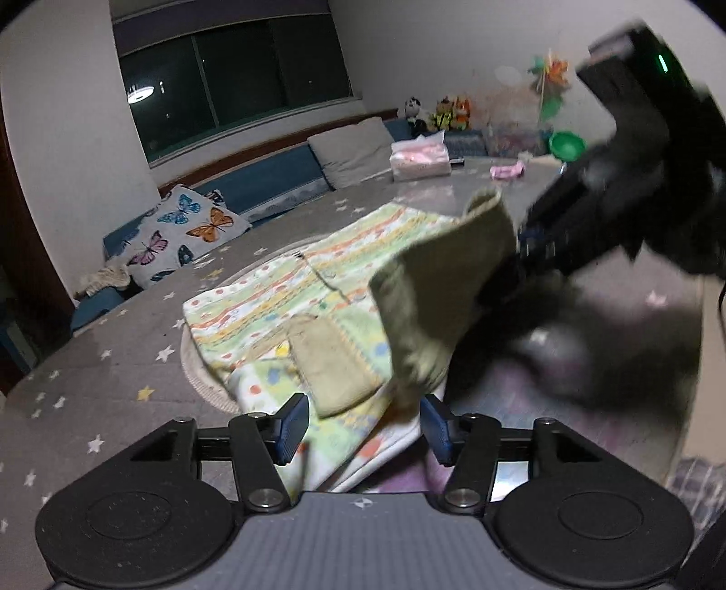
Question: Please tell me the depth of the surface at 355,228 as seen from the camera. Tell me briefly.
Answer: 471 mm, roughly.

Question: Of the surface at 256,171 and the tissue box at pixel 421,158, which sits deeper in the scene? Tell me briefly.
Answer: The surface at 256,171 is more distant.

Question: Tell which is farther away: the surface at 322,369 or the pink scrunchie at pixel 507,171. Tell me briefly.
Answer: The pink scrunchie at pixel 507,171 is the more distant one.

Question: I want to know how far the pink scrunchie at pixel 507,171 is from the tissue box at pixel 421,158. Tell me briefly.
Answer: Straight line: 178 mm.

